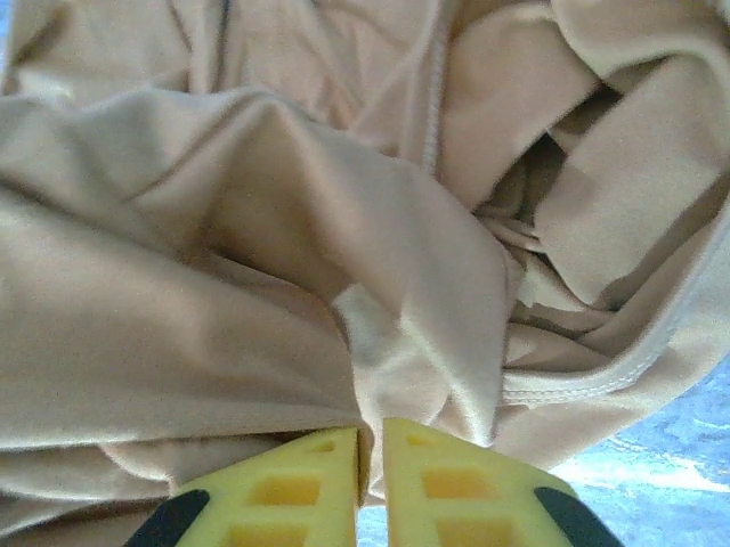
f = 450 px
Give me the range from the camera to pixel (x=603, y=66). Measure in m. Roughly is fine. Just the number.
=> 0.11
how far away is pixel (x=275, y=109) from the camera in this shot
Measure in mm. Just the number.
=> 83
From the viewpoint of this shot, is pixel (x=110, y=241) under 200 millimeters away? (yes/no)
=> yes
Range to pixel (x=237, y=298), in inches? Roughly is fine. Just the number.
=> 3
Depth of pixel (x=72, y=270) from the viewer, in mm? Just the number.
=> 67
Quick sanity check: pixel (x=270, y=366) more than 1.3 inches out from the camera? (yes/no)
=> yes
